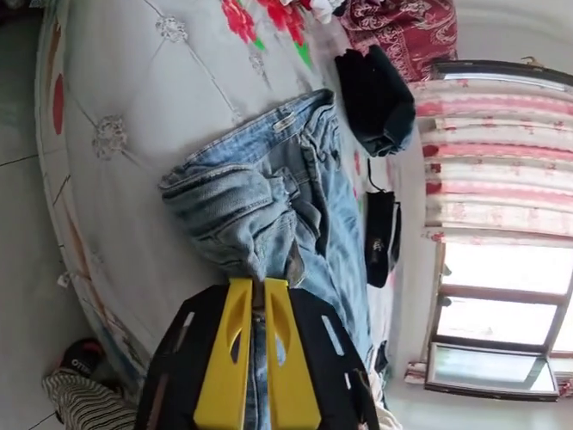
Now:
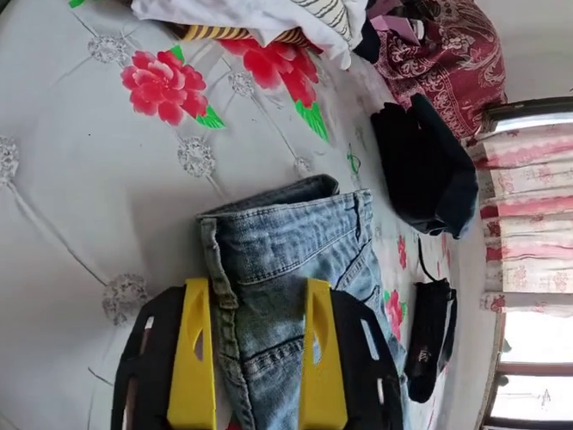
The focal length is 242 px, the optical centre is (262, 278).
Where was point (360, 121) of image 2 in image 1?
[328, 60]
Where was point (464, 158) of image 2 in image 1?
[407, 93]
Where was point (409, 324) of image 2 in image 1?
[364, 226]
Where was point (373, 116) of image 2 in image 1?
[337, 58]
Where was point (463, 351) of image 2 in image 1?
[407, 272]
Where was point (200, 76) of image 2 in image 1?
[250, 17]
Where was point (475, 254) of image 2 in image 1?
[416, 184]
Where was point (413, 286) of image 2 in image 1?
[365, 195]
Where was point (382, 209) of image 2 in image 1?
[344, 128]
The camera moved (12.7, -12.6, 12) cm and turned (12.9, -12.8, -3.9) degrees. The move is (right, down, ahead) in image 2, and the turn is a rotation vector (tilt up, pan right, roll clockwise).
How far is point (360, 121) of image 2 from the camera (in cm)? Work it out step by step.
In image 1: (328, 60)
Lens distortion: too large to triangulate
Depth ~ 43.4 cm
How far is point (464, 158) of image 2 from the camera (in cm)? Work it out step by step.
In image 1: (407, 93)
Lens distortion: too large to triangulate
Depth ~ 35.2 cm
